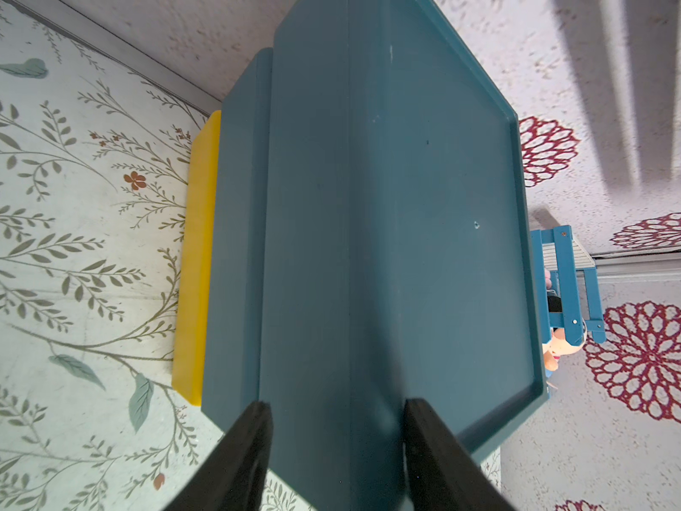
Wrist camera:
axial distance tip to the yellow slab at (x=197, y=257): 12.3cm
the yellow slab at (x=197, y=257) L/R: left
